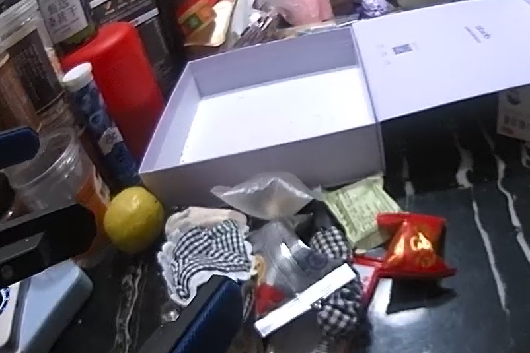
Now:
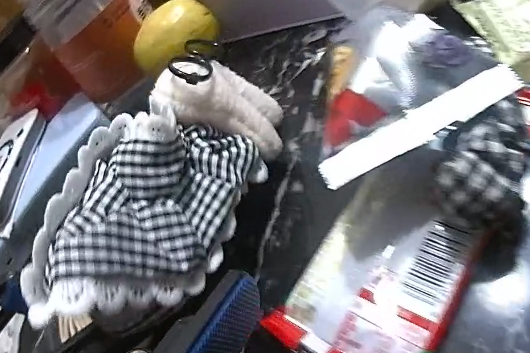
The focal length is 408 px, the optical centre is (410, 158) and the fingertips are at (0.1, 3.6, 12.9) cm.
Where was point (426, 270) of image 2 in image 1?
out of view
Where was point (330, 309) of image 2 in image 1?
out of view
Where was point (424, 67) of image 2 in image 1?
[303, 271]
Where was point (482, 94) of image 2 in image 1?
[334, 282]
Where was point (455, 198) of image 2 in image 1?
[325, 328]
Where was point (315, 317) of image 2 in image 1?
out of view
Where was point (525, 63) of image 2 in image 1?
[366, 238]
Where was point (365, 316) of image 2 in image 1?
out of view
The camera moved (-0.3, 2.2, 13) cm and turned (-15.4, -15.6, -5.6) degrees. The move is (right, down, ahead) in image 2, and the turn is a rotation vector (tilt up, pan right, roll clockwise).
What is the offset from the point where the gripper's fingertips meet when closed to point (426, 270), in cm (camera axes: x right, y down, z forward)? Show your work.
In image 1: out of view, so can't triangulate
Estimated depth ≈ 13.1 cm
Right of the camera = (x − centre x) × depth ÷ focal length = (426 − 410) × 13.1 ÷ 408 = 0.5 cm
Down from the camera = (y − centre y) × depth ÷ focal length = (270 − 158) × 13.1 ÷ 408 = 3.6 cm
Offset = (right, down, depth) − fingertips = (0.5, 3.6, 13.1) − (0.1, 3.6, 12.9) = (0.4, 0.0, 0.2) cm
Between the fingers? yes
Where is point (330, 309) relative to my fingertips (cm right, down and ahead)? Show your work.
In image 1: out of view, so can't triangulate
Estimated depth ≈ 13.0 cm
Right of the camera ≈ -2.7 cm
Down from the camera ≈ 5.1 cm
Offset = (right, down, depth) − fingertips = (-2.7, 5.1, 13.0) − (0.1, 3.6, 12.9) = (-2.8, 1.5, 0.1) cm
Between the fingers? maybe
